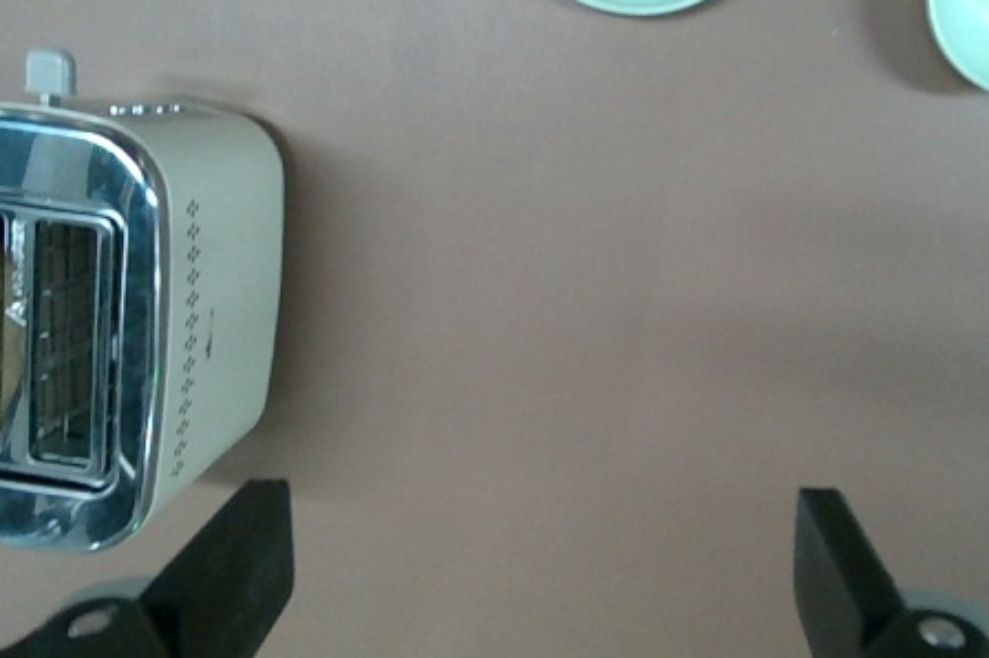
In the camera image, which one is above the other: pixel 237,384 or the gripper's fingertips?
pixel 237,384
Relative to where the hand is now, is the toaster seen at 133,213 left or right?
left
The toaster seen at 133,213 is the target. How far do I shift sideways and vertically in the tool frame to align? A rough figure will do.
left 24 cm, up 4 cm
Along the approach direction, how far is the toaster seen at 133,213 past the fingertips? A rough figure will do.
29 cm
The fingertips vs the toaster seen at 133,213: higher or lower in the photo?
lower
